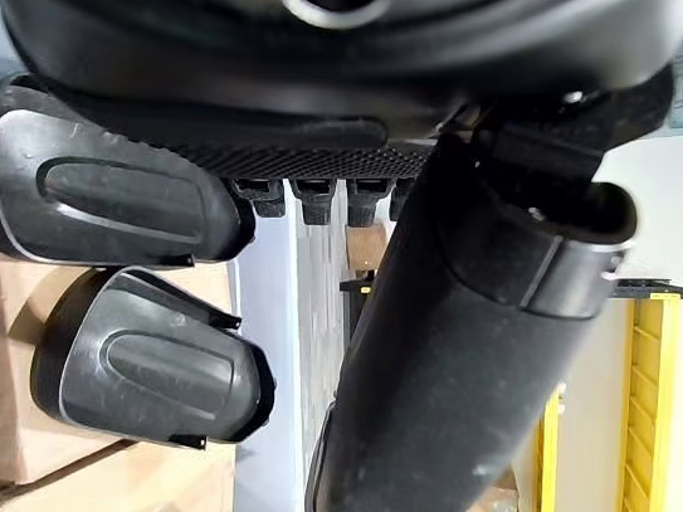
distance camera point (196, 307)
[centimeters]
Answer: roughly 42.4 centimeters
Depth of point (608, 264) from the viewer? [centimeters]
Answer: roughly 6.5 centimeters
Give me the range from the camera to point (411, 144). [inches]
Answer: roughly 3.2 inches
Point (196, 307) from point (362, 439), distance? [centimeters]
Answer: roughly 37.1 centimeters
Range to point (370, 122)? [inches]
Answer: roughly 2.5 inches
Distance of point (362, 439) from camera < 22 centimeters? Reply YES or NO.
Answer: YES
